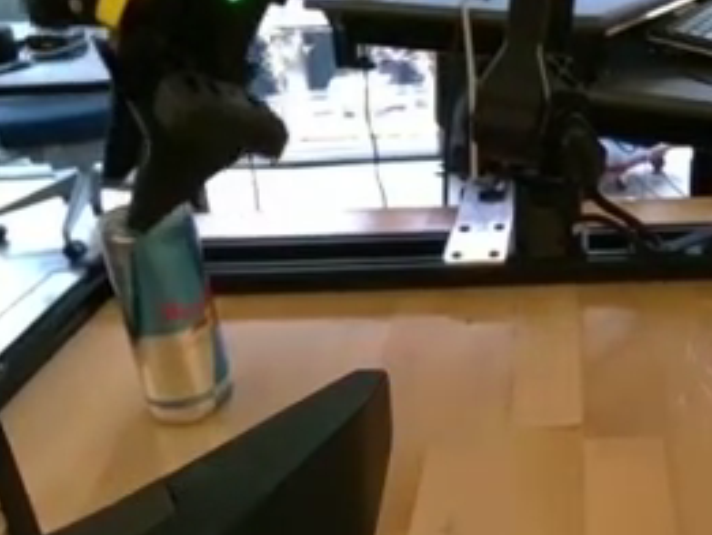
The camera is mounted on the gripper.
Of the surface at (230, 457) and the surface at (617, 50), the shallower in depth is the surface at (230, 457).
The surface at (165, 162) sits 47.5 centimeters from the camera.
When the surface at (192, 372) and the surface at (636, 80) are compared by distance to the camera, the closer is the surface at (192, 372).
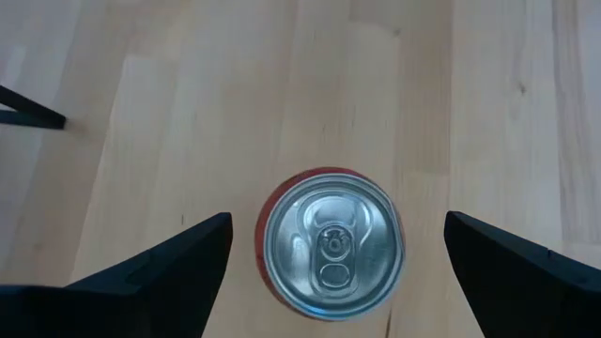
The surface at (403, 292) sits 23.0 centimeters from the camera.
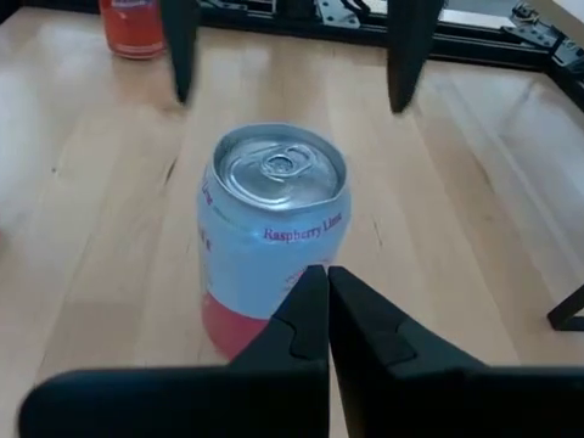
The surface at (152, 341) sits 22.4 centimeters from the camera.
